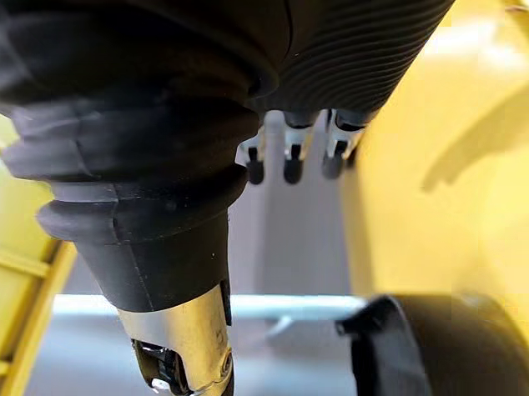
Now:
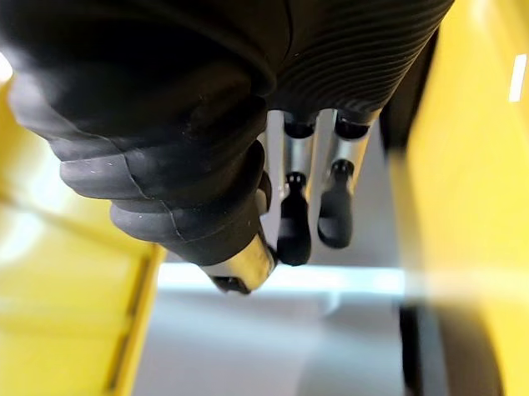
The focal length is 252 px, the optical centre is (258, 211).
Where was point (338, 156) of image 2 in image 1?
moved
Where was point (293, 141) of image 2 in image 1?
moved
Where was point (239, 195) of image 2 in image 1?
on the gripper
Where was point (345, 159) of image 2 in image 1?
moved
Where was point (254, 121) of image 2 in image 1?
on the gripper
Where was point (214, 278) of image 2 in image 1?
on the gripper
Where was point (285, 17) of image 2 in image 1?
on the gripper
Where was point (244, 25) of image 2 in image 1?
on the gripper
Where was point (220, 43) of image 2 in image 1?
on the gripper
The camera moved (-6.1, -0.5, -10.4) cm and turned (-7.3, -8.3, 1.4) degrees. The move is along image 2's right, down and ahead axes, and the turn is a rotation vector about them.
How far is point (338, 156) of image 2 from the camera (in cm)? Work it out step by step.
In image 1: it moved, so can't triangulate
Depth by eye ~ 13.2 cm
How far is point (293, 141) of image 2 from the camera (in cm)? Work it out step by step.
In image 1: it moved, so can't triangulate
Depth by eye ~ 12.8 cm
